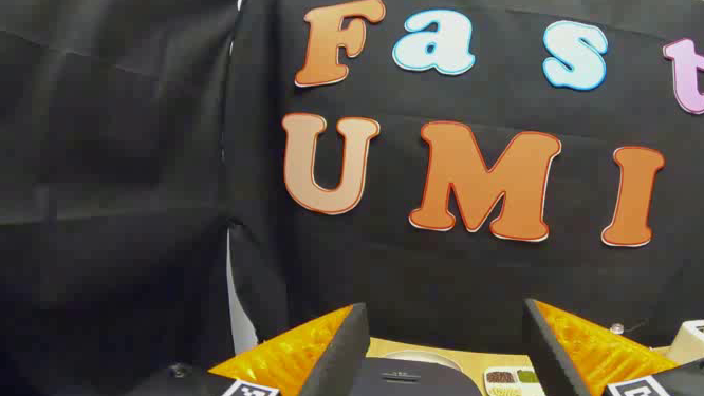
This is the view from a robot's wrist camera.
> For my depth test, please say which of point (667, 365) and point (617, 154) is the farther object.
Of point (667, 365) and point (617, 154), the one with the larger depth is point (617, 154).
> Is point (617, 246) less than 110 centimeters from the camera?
yes
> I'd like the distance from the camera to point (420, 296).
From the viewpoint of this photo, point (420, 296) is 89.7 centimeters away.
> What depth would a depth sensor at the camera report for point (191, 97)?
From where the picture was taken, point (191, 97) is about 95.2 centimeters away.
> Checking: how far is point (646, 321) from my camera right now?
In camera coordinates, point (646, 321) has a depth of 64.5 centimeters.
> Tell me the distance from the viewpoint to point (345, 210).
The range from the camera to point (345, 210) is 96.4 centimeters.
